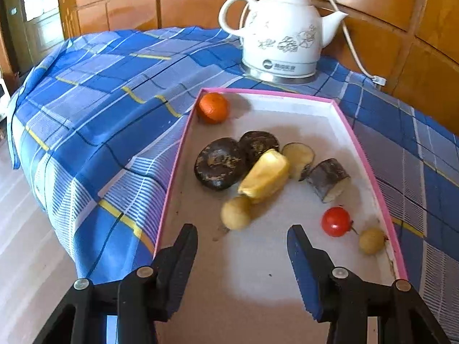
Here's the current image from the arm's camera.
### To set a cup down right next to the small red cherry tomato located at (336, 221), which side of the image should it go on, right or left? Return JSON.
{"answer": "right"}

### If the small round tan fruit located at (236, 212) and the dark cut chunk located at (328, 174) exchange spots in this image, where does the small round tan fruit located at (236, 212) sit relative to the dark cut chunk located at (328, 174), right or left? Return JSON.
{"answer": "right"}

